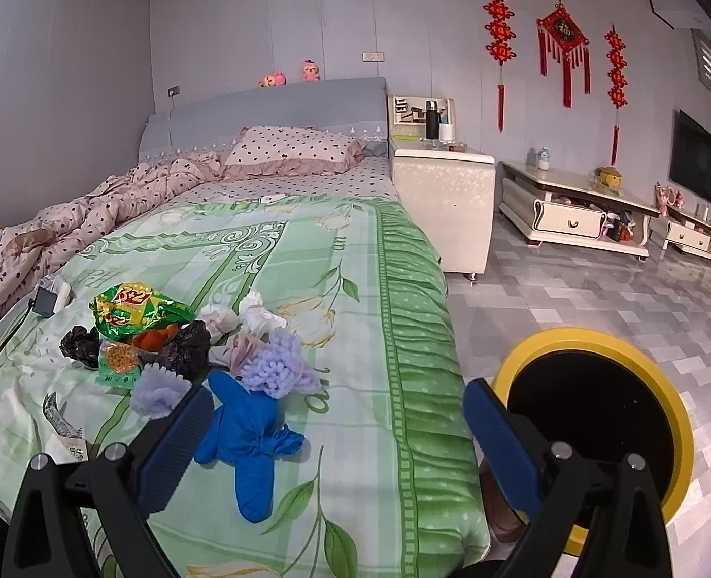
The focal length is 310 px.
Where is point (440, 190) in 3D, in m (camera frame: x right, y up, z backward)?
(0.368, 0.423, -1.260)

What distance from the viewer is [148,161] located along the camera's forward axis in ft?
6.46

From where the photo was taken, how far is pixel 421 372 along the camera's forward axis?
32.3cm

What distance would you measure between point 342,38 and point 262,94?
757 mm

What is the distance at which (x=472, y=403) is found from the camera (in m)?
0.10

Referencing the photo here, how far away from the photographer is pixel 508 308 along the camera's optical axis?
50.45 inches

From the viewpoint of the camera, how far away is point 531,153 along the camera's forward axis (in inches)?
82.94

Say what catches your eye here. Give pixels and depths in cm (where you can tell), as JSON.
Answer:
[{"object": "yellow-rimmed black bin", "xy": [597, 425]}, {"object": "blue glove", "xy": [246, 440], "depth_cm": 22.4}, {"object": "white bedside cabinet", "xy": [444, 196], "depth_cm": 126.9}]

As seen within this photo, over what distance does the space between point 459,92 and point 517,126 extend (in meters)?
0.54

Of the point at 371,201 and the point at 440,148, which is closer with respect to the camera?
the point at 371,201

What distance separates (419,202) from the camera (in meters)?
1.29

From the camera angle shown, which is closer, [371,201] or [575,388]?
[575,388]

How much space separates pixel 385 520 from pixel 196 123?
255.4 centimetres

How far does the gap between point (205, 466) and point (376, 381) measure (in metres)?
0.19

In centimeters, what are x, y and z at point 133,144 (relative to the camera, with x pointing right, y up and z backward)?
(-181.8, 123.1, -190.5)

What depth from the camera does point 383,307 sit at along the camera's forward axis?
41.7cm

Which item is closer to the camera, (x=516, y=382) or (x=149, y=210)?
(x=516, y=382)

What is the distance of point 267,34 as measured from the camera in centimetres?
177.0
